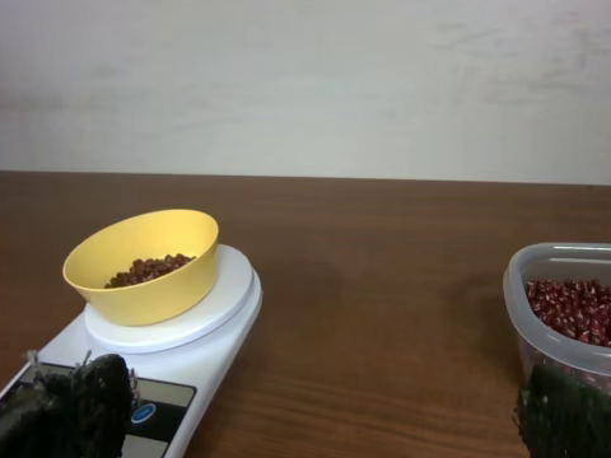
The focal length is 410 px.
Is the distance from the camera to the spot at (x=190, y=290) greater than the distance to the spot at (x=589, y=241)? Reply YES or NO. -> NO
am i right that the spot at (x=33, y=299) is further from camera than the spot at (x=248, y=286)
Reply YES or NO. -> YES
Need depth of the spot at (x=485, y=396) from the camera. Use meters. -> 0.278 m
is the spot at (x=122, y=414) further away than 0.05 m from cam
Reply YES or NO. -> YES
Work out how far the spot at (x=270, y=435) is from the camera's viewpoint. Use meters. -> 0.273 m
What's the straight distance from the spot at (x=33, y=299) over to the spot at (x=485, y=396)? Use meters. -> 0.440 m
